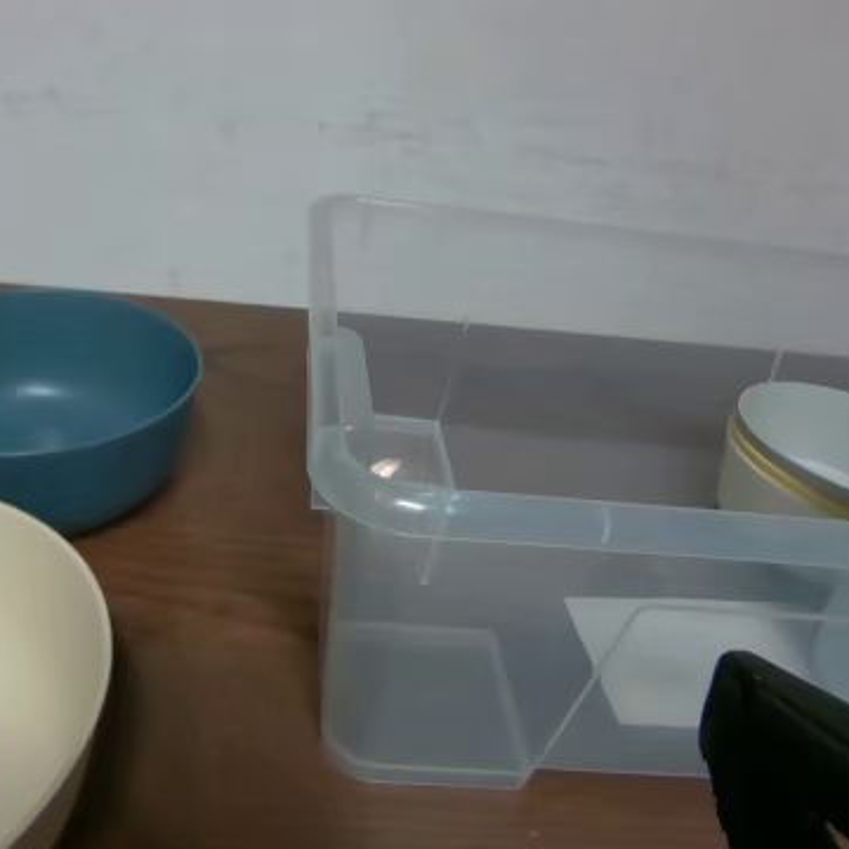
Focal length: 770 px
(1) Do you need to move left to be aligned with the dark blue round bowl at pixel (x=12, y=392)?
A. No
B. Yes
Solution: B
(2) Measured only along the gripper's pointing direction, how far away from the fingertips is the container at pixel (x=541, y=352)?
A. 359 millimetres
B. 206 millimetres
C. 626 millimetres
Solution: A
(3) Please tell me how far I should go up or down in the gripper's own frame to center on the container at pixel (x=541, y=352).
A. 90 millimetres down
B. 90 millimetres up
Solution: A
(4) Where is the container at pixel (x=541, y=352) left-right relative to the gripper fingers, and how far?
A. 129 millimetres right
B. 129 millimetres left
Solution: A
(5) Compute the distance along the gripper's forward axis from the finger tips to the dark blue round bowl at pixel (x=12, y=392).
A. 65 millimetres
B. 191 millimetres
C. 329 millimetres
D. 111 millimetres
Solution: C
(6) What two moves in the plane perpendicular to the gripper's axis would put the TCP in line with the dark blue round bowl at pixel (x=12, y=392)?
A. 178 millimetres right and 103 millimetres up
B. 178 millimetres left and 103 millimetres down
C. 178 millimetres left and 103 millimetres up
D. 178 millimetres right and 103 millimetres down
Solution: B
